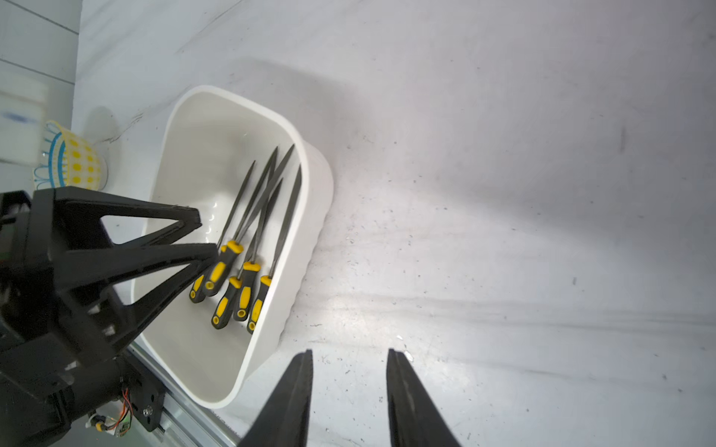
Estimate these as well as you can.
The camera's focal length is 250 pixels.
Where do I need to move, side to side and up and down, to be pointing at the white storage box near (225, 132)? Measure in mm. left by 135mm / up by 50mm
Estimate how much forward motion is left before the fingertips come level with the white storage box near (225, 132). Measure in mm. 213mm
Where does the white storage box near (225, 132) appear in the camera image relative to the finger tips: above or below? above
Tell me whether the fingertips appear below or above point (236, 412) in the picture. above
